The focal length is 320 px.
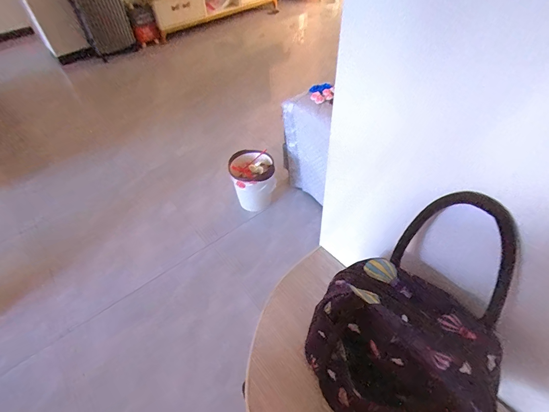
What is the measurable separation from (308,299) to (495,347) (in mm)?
280

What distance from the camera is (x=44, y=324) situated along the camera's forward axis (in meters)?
1.502

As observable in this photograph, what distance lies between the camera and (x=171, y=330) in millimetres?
1533

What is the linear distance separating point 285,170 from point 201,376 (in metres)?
1.265

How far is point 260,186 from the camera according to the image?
1.747 m

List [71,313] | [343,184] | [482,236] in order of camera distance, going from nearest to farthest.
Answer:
[482,236], [343,184], [71,313]

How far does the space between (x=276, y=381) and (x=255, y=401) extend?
40 millimetres

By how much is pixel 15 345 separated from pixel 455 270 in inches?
71.58

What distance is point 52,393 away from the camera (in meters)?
1.360

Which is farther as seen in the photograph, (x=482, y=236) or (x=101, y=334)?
(x=101, y=334)

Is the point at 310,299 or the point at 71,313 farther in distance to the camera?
the point at 71,313

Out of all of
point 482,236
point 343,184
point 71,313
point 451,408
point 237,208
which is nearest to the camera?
point 451,408

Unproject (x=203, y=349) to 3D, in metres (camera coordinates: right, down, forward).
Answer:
(-0.335, 0.681, 1.504)

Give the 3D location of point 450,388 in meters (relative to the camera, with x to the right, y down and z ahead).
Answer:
(0.178, 0.184, 0.320)

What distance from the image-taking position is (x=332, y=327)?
420mm

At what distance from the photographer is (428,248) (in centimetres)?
40.6

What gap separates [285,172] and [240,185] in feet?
1.471

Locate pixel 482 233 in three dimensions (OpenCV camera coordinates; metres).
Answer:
(0.243, 0.033, 0.370)

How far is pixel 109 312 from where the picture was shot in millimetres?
1524

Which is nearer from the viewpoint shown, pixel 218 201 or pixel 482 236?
pixel 482 236

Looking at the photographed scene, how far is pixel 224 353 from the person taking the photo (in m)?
1.498

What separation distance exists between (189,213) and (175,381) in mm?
870

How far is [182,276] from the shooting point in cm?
165.9
